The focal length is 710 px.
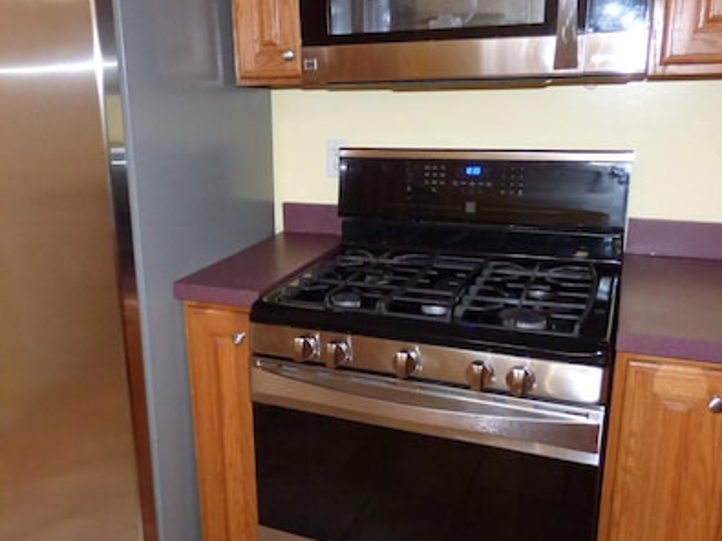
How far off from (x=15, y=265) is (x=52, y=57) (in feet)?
1.66

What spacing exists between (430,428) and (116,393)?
29.7 inches

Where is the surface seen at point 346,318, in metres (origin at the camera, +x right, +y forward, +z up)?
(-0.03, 1.55, -0.11)

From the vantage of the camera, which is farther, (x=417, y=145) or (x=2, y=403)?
(x=417, y=145)

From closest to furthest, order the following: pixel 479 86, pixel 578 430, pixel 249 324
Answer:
1. pixel 578 430
2. pixel 249 324
3. pixel 479 86

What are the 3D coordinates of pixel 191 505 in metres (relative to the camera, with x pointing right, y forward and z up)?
(-0.48, 1.93, -0.66)

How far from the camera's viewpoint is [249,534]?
1.91 metres

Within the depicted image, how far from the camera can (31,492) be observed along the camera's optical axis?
6.04ft

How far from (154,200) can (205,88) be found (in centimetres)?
37

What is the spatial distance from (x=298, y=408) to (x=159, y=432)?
40cm

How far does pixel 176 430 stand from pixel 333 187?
0.90 m

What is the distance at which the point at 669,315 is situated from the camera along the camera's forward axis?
1520 mm

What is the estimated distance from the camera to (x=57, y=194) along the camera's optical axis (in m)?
1.56

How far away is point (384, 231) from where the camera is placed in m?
2.16

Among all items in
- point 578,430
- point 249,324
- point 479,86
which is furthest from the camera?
point 479,86

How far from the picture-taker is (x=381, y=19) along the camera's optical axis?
1.69 m

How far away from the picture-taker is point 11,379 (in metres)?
1.75

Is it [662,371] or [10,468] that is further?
[10,468]

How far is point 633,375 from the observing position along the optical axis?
4.73 feet

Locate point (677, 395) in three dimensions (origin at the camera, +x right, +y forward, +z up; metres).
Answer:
(0.61, 1.43, -0.24)

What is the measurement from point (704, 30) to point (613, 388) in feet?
2.50

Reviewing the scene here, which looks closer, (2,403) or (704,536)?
(704,536)

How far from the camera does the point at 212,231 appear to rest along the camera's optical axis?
6.31 feet
